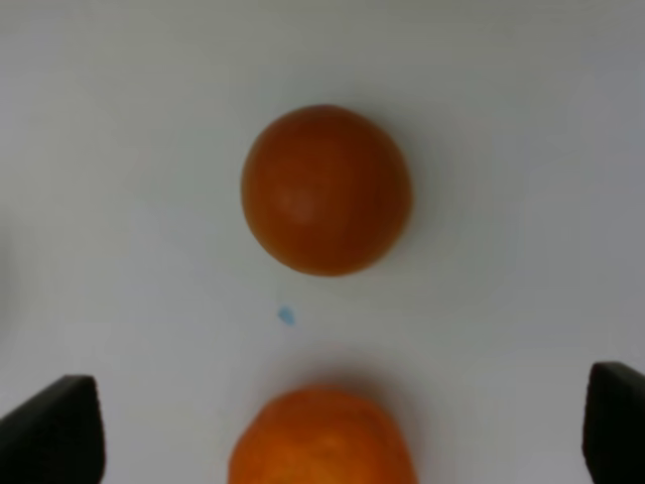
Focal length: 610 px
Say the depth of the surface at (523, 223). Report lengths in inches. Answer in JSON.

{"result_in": 9.8}

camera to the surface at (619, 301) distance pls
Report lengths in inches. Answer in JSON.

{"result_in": 9.6}

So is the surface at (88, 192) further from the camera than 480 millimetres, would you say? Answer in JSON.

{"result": false}

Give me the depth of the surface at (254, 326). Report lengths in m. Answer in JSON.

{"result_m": 0.263}

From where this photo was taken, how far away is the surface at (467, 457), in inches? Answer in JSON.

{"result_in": 10.0}

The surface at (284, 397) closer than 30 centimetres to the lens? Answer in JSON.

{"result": true}

